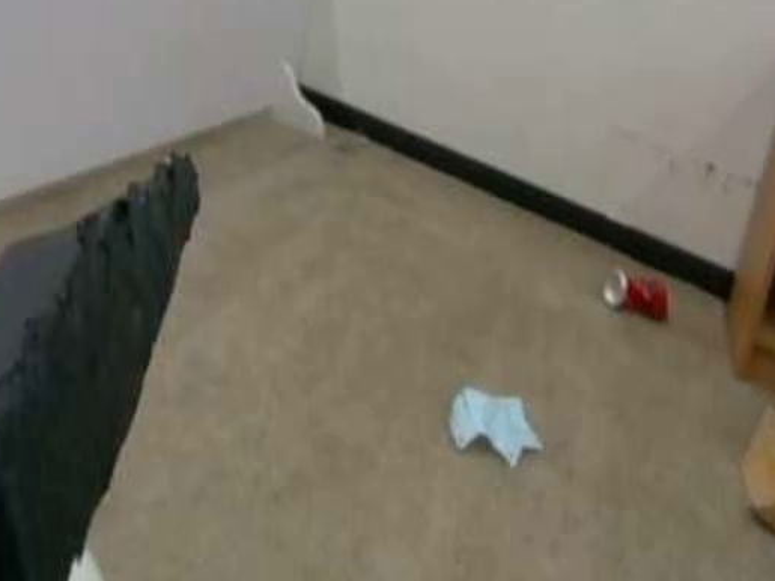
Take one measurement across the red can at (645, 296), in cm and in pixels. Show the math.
Actual size ≈ 11.9 cm
Edge pixels: (605, 286), (668, 302)
Size in pixels = √((668 - 605)² + (302 - 286)²) = 65 px
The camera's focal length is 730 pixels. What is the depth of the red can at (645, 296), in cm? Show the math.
Depth = focal length × actual size / size in pixels = 730 × 11.9 / 65 = 133.6 cm
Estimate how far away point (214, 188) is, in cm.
130.7
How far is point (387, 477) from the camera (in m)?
0.826
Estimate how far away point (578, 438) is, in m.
0.989
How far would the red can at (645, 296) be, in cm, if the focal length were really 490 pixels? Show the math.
Depth = focal length × actual size / size in pixels = 490 × 11.9 / 65 = 89.7 cm
